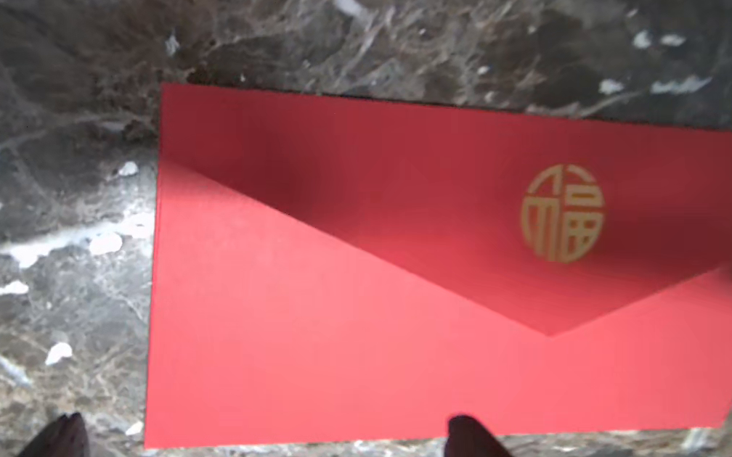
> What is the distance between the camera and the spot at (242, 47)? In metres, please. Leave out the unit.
0.109
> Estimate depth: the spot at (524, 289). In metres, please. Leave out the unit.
0.172
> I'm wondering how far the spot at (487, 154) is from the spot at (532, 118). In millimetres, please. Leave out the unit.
15
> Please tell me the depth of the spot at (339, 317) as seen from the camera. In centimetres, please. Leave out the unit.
15.3
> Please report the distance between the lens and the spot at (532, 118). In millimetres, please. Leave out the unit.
145
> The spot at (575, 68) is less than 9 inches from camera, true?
yes
